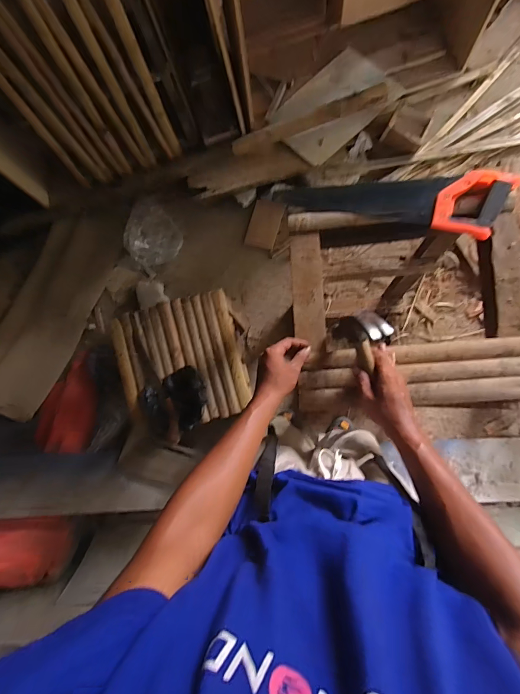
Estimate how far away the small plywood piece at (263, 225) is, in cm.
147.3
